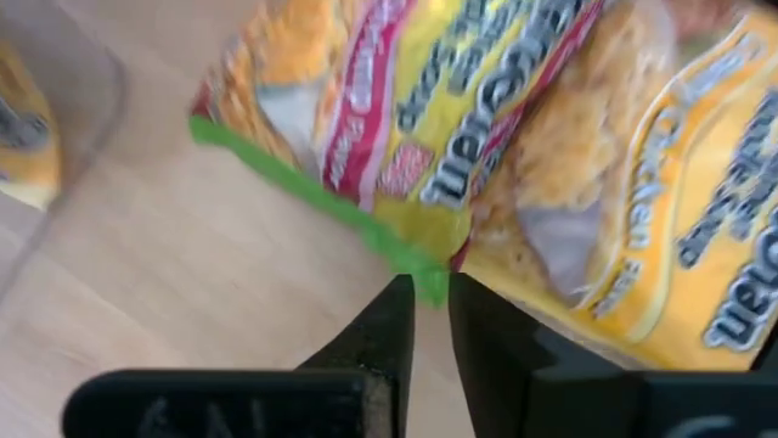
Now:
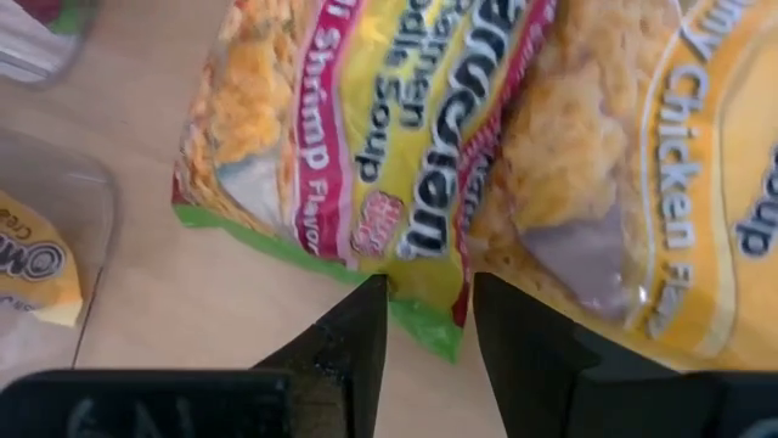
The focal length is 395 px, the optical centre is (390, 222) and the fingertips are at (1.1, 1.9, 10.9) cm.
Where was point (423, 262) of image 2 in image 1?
[441, 209]
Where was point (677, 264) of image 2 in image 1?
[632, 261]
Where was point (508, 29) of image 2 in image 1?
[553, 37]
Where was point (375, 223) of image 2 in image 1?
[403, 168]
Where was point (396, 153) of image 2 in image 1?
[436, 112]
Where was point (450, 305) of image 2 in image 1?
[450, 255]
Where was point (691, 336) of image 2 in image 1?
[627, 321]
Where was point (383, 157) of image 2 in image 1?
[423, 113]
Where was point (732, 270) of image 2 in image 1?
[668, 274]
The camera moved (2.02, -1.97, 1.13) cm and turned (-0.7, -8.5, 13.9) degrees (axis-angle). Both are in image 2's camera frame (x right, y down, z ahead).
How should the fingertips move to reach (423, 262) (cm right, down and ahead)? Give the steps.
Match in image 1: (441, 209)
Lens distortion: small
With the camera's turn undone = (441, 209) rotated by (0.7, 8.5, -13.9) degrees = (496, 184)
Parallax in y = 184 - 262 = -78 px
Pixels from centre = 184 - 222 = -38 px
Depth = (focal length × move down - pixels from centre × move ahead) / parallax = (395 × (-1.97) - (-38) × 1.13) / (-78) = (-778.15 - (-42.94)) / (-78) = -735.21 / (-78) = 9.4 cm
Right of the camera = (x - centre x) × depth / focal length = (423 - 390) × 9.4 / 395 = 0.8 cm
Down from the camera = (y - centre y) × depth / focal length = (262 - 222) × 9.4 / 395 = 1.0 cm
Offset = (right, down, depth) - fingertips = (0.8, 1.0, 9.4) - (1.1, 1.9, 10.9) = (-0.3, -0.9, -1.5) cm
Between the fingers? maybe
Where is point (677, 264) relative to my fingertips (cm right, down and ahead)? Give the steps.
Match in image 1: (632, 261)
Lens distortion: small
With the camera's turn undone = (632, 261) rotated by (0.7, 8.5, -13.9) degrees = (723, 187)
Parallax in y = 187 - 264 = -77 px
Pixels from centre = 187 - 222 = -35 px
Depth = (focal length × move down - pixels from centre × move ahead) / parallax = (395 × (-1.97) - (-35) × 1.13) / (-77) = (-778.15 - (-39.55)) / (-77) = -738.6 / (-77) = 9.6 cm
Right of the camera = (x - centre x) × depth / focal length = (677 - 390) × 9.6 / 395 = 7.0 cm
Down from the camera = (y - centre y) × depth / focal length = (264 - 222) × 9.6 / 395 = 1.0 cm
Offset = (right, down, depth) - fingertips = (7.0, 1.0, 9.6) - (1.1, 1.9, 10.9) = (5.9, -0.9, -1.3) cm
Between the fingers? no
